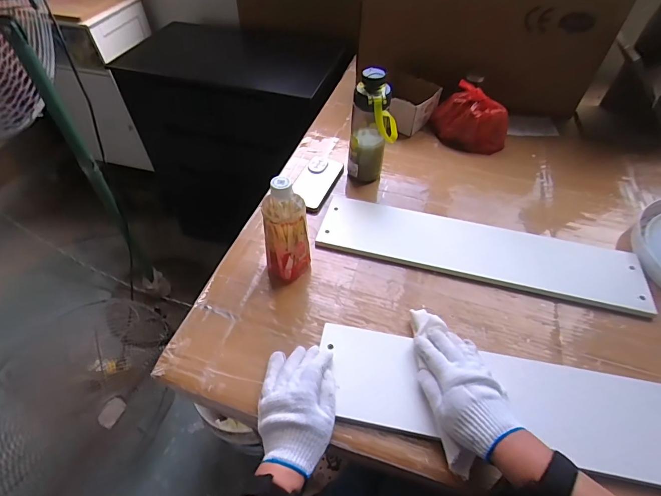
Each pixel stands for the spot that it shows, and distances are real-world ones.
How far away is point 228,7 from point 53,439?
1674mm

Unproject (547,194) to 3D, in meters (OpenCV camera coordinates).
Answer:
(0.486, -0.120, 0.823)

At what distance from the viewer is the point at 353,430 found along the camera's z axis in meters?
0.466

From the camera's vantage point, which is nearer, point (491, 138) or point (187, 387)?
point (187, 387)

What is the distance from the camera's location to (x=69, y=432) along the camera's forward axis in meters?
1.082

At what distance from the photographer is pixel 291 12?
1323 mm

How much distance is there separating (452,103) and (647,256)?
530 mm

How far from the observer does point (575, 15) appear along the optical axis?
87.2 cm

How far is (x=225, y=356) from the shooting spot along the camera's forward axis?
529 millimetres

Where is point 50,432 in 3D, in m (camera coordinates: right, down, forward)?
(-0.817, 0.538, 1.069)

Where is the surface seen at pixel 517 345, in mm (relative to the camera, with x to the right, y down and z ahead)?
(288, 151, 565)

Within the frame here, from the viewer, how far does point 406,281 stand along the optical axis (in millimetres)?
644

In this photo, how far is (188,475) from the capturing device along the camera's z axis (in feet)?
3.882

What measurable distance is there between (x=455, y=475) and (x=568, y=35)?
1.053 m

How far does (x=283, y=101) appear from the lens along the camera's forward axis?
1320 mm

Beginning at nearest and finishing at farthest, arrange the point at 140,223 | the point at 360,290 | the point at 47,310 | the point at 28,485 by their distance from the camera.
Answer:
1. the point at 360,290
2. the point at 28,485
3. the point at 47,310
4. the point at 140,223

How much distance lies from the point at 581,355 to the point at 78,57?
1841mm

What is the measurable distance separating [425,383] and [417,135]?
2.268 feet

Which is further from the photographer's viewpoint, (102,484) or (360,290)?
(102,484)

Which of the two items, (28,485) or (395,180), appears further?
(28,485)

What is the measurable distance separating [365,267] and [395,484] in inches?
13.04

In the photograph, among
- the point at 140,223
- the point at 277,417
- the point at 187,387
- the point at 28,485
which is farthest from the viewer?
the point at 140,223

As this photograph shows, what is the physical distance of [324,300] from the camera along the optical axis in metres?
0.614
